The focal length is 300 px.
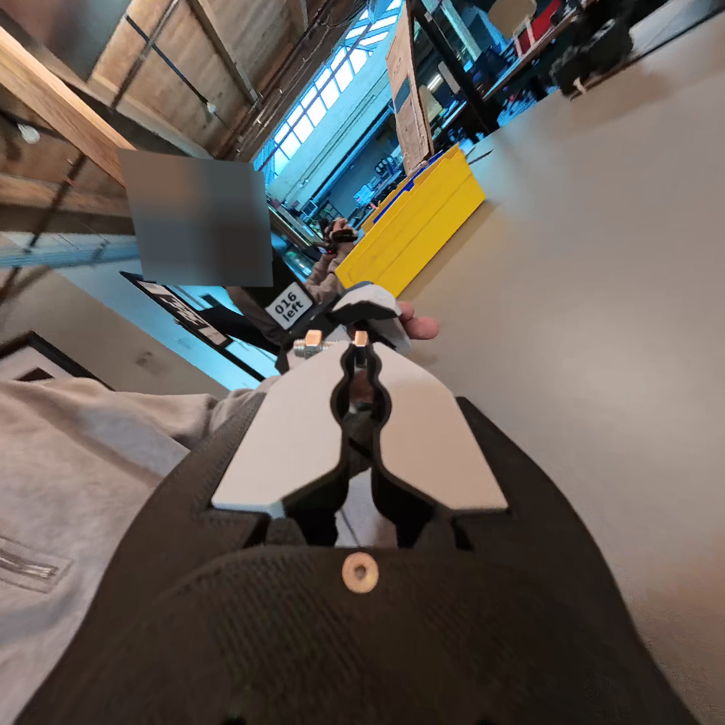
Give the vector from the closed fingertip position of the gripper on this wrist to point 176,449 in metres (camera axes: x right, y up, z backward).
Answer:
(-0.222, -0.112, -0.218)

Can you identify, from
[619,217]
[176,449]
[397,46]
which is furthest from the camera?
[397,46]

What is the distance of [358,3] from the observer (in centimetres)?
473.9

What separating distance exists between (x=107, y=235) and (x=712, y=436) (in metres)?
5.45

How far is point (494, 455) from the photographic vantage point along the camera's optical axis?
3.02 inches

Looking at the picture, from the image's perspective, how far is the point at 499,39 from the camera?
4704mm

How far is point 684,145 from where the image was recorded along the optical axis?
0.801 ft

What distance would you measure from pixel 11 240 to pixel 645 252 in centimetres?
496.2

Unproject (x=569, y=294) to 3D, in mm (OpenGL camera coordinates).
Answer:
(157, 51, -230)

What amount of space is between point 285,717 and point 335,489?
0.123ft

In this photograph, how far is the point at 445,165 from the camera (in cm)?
50.6

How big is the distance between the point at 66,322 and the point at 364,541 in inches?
188.13

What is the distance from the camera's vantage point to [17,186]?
9.353ft

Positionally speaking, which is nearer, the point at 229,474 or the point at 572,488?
the point at 229,474

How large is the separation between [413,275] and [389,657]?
56.4 centimetres

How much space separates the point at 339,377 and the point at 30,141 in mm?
4117

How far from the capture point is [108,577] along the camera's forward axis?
0.173 ft

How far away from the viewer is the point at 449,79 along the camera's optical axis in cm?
324.8

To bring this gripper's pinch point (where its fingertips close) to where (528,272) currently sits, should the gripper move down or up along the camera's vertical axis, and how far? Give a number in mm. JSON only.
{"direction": "up", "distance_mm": 80}

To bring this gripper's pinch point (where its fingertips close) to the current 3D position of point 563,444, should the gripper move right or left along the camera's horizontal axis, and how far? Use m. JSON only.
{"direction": "right", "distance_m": 0.106}

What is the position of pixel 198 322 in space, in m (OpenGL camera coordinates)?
(-0.510, 0.124, -0.946)

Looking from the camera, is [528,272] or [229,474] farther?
[528,272]

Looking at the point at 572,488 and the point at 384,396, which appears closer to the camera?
the point at 384,396

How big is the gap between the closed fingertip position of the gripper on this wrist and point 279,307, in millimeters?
164

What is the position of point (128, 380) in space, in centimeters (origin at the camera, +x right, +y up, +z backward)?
(-278.1, -21.3, -361.6)

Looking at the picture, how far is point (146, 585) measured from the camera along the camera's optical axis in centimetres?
5.2

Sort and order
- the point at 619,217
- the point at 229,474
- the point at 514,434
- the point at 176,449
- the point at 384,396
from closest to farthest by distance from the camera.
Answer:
the point at 229,474, the point at 384,396, the point at 514,434, the point at 619,217, the point at 176,449
